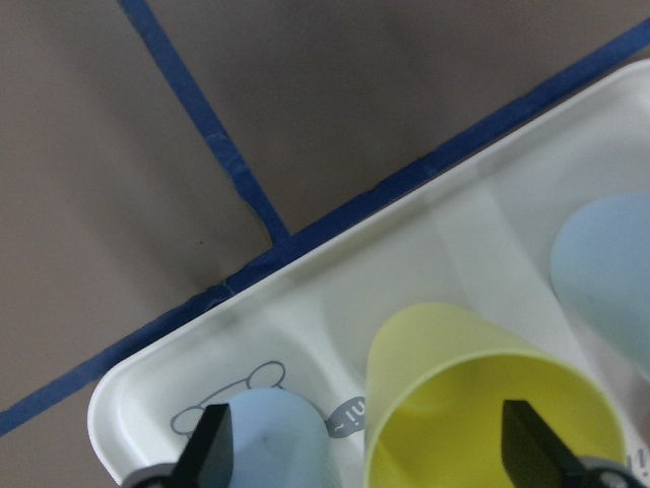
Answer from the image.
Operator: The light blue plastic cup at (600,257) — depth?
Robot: ~16.9 cm
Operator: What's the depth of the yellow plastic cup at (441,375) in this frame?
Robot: ~20.7 cm
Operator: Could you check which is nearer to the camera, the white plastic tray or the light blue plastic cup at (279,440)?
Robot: The light blue plastic cup
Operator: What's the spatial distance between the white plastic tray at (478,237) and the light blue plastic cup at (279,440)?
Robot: ~11.7 cm
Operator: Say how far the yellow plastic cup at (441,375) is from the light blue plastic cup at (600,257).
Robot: ~8.1 cm
